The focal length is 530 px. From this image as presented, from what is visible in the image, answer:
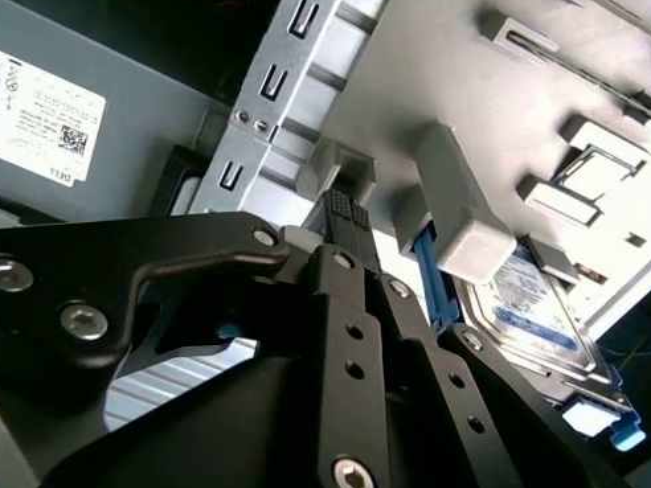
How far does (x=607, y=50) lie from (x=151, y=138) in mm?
282

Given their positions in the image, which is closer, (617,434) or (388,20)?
(617,434)

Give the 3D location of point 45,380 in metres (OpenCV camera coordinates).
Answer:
(-0.037, 0.018, 0.066)

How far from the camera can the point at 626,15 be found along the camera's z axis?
0.312 metres

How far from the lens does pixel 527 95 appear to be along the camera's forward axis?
1.120 ft

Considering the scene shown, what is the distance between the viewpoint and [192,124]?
195 millimetres

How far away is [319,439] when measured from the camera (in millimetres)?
66

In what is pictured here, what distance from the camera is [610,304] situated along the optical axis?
0.437 meters

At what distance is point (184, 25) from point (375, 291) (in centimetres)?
18.3

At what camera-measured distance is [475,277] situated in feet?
0.809

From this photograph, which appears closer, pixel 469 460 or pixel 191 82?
pixel 469 460

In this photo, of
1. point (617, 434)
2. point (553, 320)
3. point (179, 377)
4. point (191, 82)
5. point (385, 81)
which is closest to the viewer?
point (191, 82)

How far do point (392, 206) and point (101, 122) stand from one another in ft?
0.767

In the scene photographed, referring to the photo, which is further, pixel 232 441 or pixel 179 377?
pixel 179 377

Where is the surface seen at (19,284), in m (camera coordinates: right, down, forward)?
(-0.043, 0.006, 0.071)

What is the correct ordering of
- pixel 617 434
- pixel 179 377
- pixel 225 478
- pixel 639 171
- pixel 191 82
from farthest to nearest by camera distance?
pixel 179 377, pixel 639 171, pixel 617 434, pixel 191 82, pixel 225 478

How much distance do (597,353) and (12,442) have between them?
317 mm

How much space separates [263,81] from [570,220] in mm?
284

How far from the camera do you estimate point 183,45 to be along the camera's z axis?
0.222 metres

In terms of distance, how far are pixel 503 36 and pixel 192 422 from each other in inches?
11.63

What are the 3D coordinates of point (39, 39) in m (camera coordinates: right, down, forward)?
(-0.100, -0.072, 0.180)

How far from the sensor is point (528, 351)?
0.896 ft

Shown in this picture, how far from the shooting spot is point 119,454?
0.196 feet
